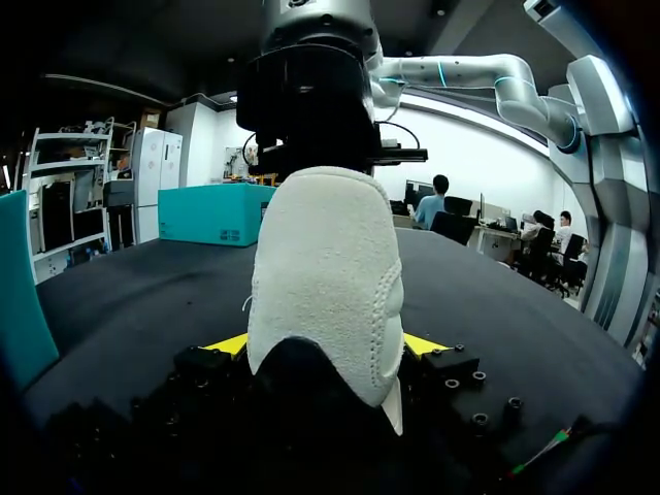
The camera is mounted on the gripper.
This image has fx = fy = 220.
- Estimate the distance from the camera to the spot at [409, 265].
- The camera is 15.8 in from the spot at [409, 265].
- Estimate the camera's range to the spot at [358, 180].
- 2.8 in or so.
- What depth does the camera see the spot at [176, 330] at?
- It's roughly 6.0 in from the lens.
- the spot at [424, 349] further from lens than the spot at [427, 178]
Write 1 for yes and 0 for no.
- 0
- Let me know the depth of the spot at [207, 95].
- 100.6 in or so.
